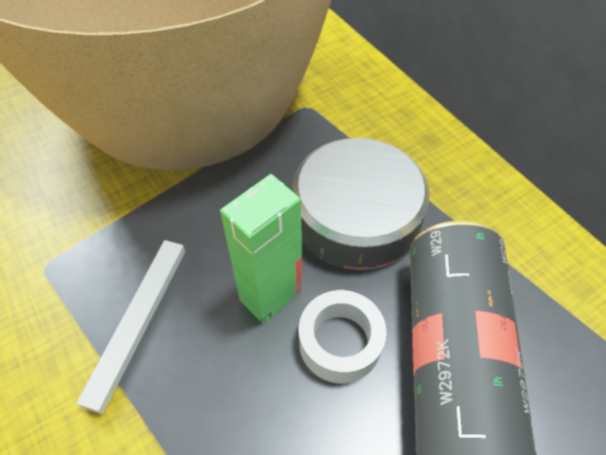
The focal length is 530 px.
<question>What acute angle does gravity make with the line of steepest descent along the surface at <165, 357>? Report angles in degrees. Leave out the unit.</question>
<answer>90</answer>
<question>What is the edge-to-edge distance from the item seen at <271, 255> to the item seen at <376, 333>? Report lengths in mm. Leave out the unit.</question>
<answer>16</answer>
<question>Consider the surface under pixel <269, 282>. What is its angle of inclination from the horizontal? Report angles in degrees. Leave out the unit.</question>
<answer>90</answer>
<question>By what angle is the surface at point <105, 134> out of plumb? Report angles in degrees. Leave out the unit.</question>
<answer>18</answer>
